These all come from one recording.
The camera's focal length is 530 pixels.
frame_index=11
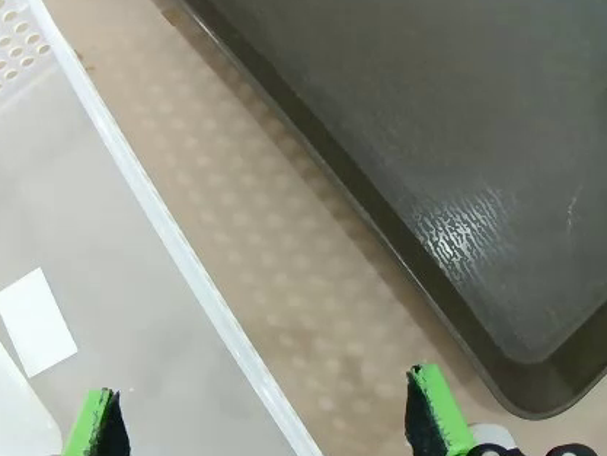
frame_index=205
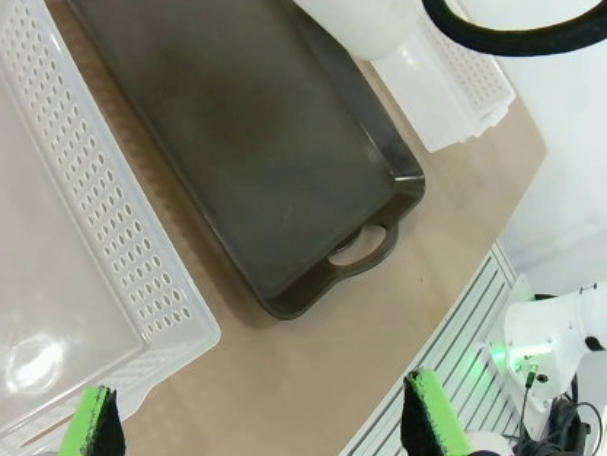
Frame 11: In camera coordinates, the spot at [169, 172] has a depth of 26 cm.
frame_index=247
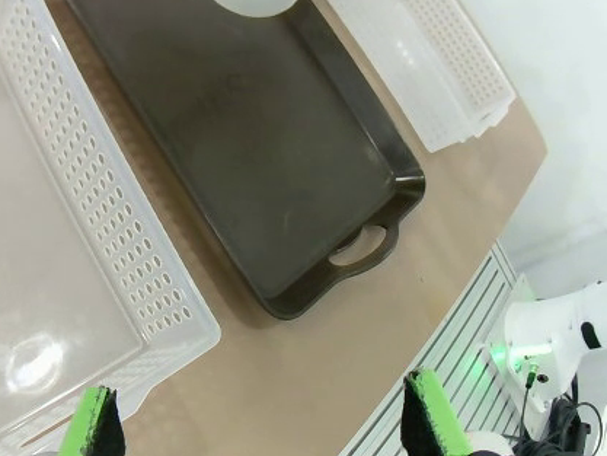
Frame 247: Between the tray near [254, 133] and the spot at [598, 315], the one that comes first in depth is the tray near [254, 133].
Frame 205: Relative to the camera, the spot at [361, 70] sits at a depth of 62 cm.
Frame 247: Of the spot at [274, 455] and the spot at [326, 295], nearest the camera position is the spot at [274, 455].
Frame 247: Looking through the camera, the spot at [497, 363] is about 87 cm away.
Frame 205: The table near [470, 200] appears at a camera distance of 69 cm.
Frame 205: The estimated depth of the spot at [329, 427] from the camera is 43 cm.
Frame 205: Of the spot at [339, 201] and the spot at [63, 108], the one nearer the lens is the spot at [63, 108].
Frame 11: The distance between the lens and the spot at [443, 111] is 26 cm.
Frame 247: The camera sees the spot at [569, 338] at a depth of 82 cm.
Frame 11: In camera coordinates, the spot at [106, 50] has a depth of 27 cm.
